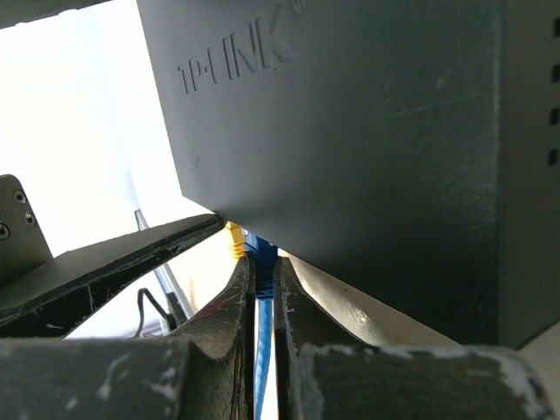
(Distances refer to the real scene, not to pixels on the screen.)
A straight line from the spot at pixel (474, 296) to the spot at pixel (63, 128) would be 62.0 cm long.
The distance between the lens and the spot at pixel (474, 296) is 4.8 cm.
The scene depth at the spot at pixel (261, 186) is 9.8 cm.
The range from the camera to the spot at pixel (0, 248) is 13.9 cm.
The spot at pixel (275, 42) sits 7.4 cm from the camera.
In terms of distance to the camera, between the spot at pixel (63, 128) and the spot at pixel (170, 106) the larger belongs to the spot at pixel (63, 128).
